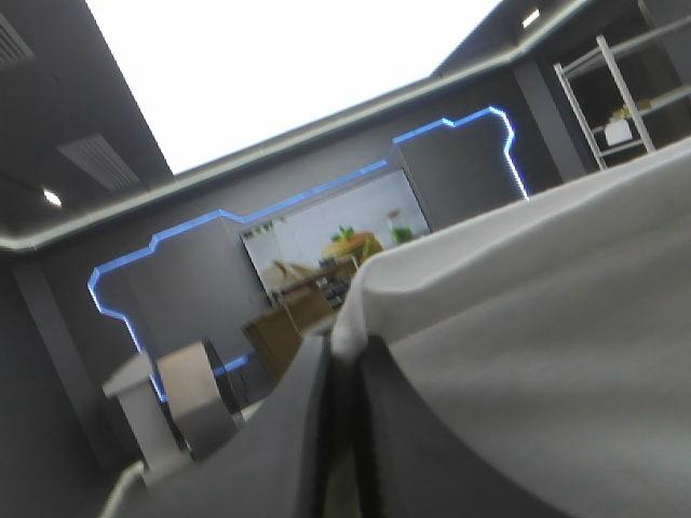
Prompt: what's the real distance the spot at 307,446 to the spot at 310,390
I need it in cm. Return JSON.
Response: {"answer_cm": 1.6}

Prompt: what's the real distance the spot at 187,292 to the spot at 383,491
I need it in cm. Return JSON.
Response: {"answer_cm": 371.4}

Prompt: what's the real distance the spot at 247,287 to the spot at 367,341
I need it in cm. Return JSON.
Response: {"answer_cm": 361.5}

